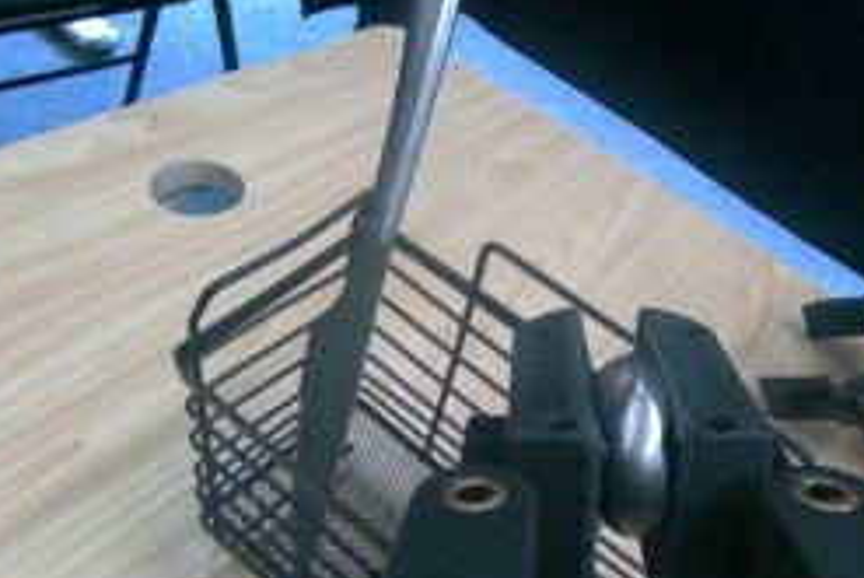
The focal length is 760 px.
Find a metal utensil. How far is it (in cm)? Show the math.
Pixel: (634, 446)
Edges: (628, 355), (639, 537)
Apparent span = √((639 − 628)² + (537 − 355)²) = 182 px
Real span ≈ 2.2 cm
Depth = focal length × real span / apparent span = 760 × 2.2 / 182 = 9.2 cm
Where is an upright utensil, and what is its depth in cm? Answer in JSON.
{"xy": [376, 225], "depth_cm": 24.0}
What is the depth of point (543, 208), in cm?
49.4
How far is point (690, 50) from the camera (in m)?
1.314
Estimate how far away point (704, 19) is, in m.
1.273
